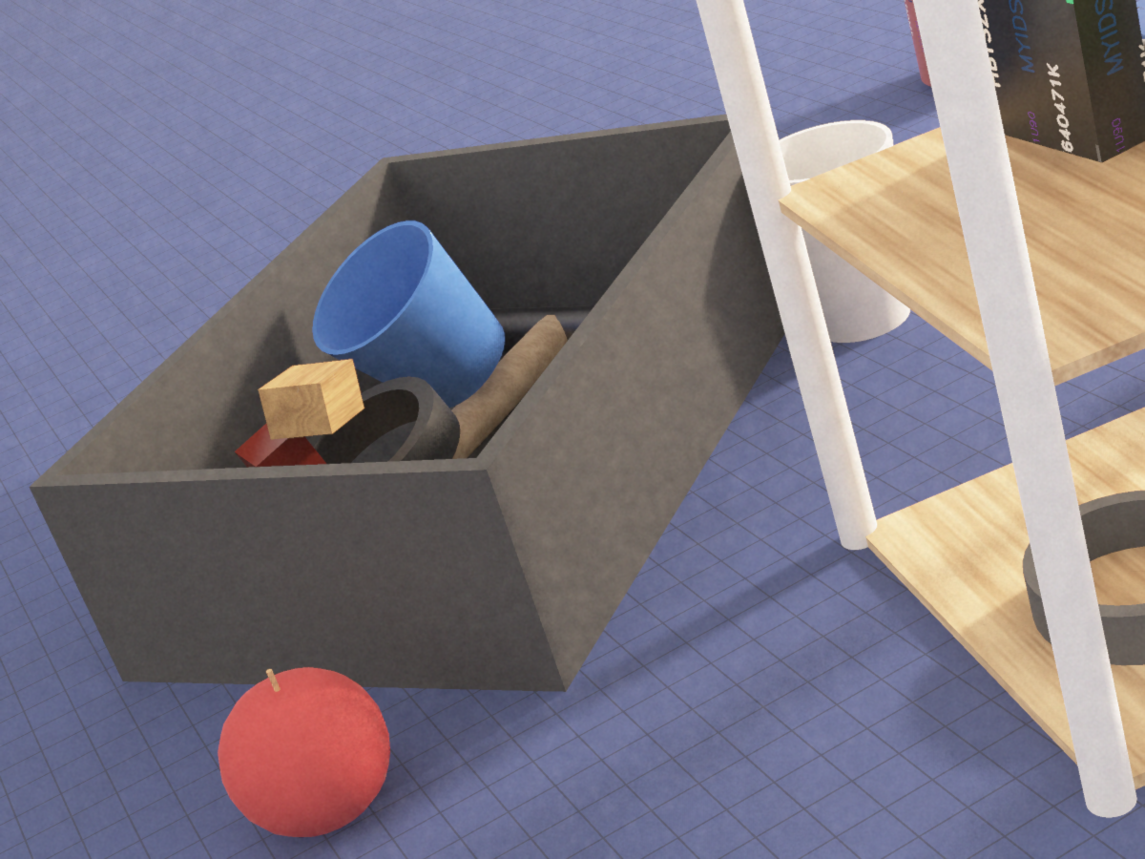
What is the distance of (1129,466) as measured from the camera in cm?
91.6

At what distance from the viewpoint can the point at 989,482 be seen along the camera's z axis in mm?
938

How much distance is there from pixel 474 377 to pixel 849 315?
213 millimetres

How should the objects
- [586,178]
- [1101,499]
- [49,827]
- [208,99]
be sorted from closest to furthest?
[1101,499]
[49,827]
[586,178]
[208,99]

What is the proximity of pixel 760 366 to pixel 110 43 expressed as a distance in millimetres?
1423

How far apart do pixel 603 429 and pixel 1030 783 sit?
0.919 ft

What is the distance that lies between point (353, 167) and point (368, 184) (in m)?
0.43

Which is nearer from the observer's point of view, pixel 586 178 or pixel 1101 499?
pixel 1101 499

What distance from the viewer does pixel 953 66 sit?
596 mm

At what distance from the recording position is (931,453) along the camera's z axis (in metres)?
0.99

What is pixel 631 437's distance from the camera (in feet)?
3.18

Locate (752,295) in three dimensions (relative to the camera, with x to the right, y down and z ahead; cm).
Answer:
(10.1, -7.5, 111.0)

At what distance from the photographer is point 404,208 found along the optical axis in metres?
1.26

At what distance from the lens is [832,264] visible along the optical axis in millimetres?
1089

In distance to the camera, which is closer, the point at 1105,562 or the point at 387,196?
the point at 1105,562

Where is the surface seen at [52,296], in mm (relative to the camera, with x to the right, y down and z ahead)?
(-415, -106, 1585)

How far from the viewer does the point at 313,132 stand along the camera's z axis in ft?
5.81
